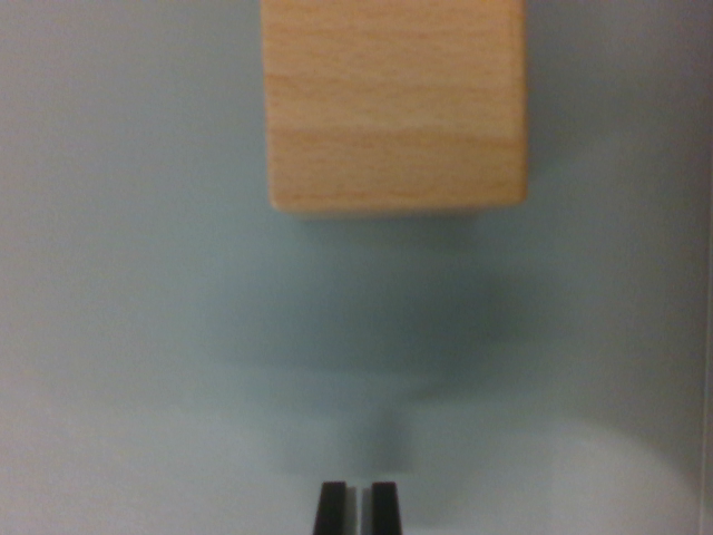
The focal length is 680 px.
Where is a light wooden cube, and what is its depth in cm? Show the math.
Pixel: (394, 97)
Endpoints: (266, 107), (525, 103)
Size in the image = √((525 − 266)² + (107 − 103)²) = 259 px
True size ≈ 4.3 cm
Distance = focal length × true size / size in the image = 680 × 4.3 / 259 = 11.3 cm
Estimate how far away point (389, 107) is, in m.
0.11
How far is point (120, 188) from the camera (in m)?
0.16
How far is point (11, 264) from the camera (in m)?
0.16
